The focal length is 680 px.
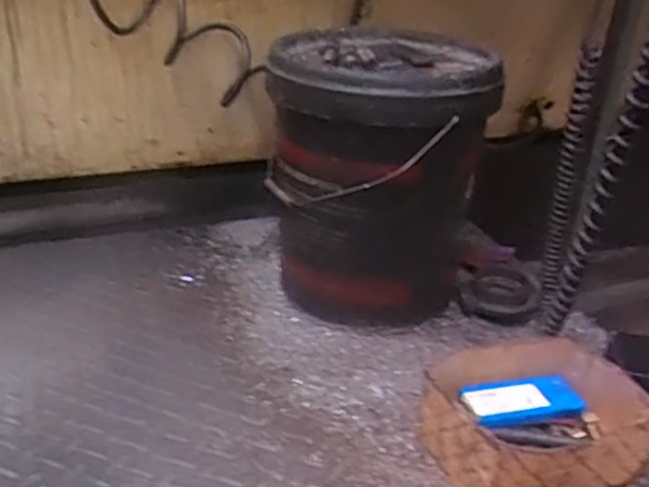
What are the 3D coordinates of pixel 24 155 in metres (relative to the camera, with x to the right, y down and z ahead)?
(-0.480, -0.141, 1.092)

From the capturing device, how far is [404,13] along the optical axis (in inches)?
56.69

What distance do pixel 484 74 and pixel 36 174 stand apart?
2.450 feet

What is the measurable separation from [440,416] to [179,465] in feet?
0.930

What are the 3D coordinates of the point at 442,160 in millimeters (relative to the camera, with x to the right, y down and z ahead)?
(154, -109, 889)

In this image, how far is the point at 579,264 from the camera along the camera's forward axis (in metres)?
0.708

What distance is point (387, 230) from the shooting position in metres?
0.890

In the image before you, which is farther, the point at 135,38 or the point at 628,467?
the point at 135,38

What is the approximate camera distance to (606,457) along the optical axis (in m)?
0.660

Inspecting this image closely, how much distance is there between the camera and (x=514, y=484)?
637 mm

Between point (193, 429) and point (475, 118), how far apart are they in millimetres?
505

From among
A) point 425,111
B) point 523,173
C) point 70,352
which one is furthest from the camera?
point 523,173

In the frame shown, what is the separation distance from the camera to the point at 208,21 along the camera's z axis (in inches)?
40.56

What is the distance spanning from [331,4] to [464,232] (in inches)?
17.73

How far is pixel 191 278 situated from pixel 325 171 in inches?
13.41

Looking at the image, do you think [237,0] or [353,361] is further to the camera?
[237,0]

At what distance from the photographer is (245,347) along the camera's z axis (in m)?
0.918

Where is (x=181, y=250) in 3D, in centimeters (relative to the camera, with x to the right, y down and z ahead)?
(-24.7, 1.2, 117.3)

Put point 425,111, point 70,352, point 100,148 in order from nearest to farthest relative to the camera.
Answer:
1. point 425,111
2. point 70,352
3. point 100,148

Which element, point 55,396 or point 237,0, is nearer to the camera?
point 55,396

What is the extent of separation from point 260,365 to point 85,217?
0.512 meters

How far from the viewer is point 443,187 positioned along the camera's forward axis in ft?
2.993

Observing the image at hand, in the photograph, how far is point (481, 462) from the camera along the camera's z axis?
64.9cm
